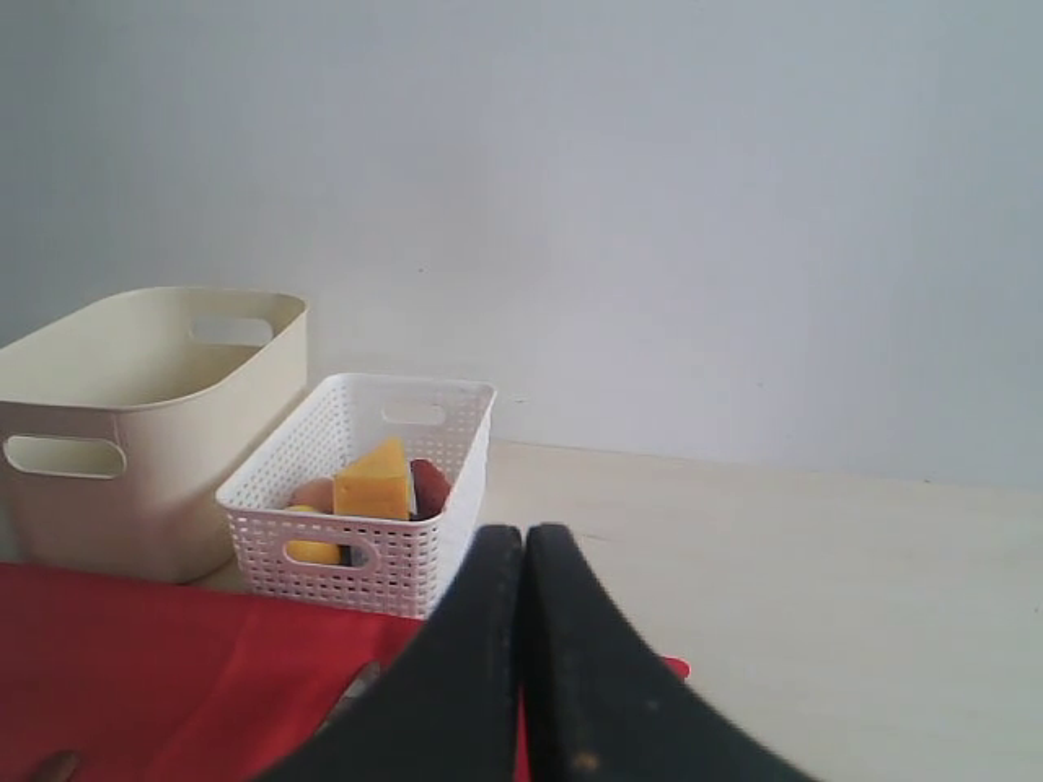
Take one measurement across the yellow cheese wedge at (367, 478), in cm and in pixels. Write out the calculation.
Physical size: about 4.8 cm
Edge pixels: (334, 478), (408, 478)
Size in the image = 408 - 334 = 74 px
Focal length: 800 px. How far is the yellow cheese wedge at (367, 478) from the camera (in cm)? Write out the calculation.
Distance = focal length * physical size / size in the image = 800 * 4.8 / 74 = 51.9 cm
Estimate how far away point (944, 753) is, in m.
0.443
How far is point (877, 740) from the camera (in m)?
0.450
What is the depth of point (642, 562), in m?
0.594
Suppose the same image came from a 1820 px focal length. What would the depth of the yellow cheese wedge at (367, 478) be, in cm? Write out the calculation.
Distance = focal length * physical size / size in the image = 1820 * 4.8 / 74 = 118.1 cm
